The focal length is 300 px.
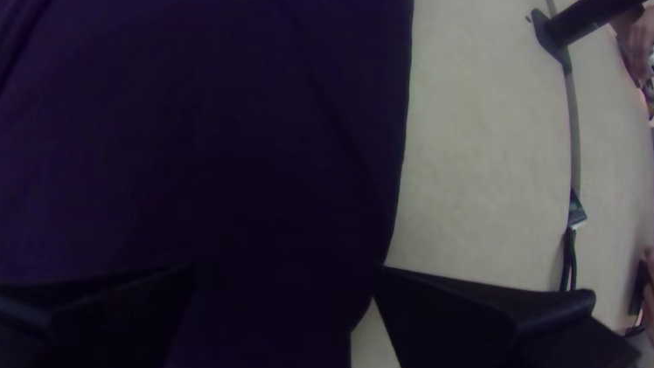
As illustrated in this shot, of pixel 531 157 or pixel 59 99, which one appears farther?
pixel 531 157

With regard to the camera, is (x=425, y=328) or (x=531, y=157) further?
(x=531, y=157)

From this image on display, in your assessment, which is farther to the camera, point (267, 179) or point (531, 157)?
point (531, 157)

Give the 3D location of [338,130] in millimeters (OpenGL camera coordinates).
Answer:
(6, 24, -133)

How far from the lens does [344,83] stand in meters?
0.138

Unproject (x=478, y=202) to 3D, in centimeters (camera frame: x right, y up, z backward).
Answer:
(8.5, -0.9, -15.3)

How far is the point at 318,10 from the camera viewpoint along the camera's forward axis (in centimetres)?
14.2

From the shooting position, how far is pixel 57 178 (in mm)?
103

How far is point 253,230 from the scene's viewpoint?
0.123m

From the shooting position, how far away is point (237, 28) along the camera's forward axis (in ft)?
0.426

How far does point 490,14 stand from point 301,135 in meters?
0.182

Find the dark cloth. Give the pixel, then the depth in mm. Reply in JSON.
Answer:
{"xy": [190, 129], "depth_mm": 120}

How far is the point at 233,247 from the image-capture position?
0.121 meters

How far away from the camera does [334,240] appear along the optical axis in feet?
0.422

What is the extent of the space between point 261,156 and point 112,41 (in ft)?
0.337

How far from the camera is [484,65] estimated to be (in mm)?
167

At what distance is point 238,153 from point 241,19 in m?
0.070

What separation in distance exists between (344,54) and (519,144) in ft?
0.409
